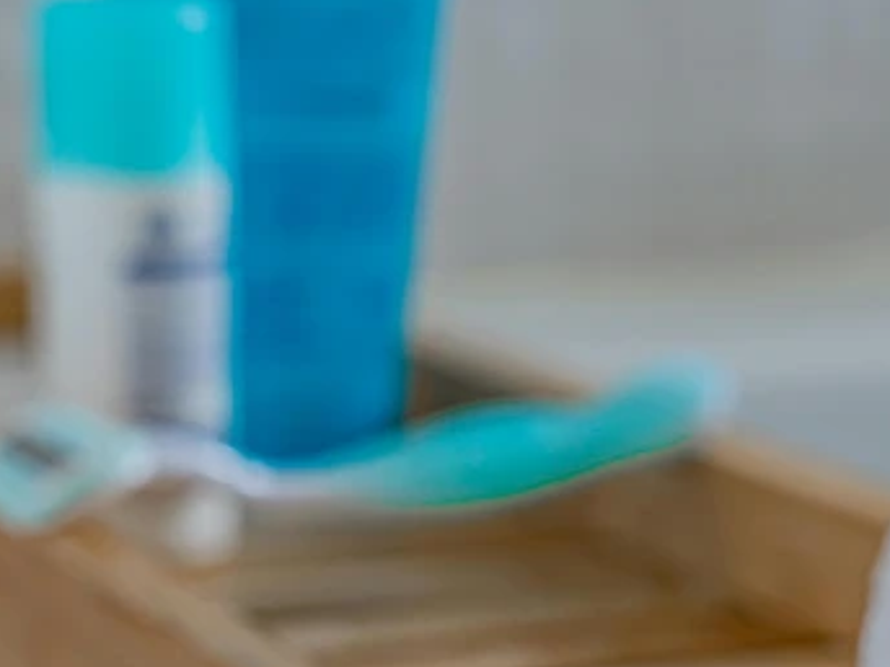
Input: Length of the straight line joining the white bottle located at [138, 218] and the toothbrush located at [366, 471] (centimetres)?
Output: Approx. 8.1 cm.
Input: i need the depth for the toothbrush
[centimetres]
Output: Approx. 83.4 cm.
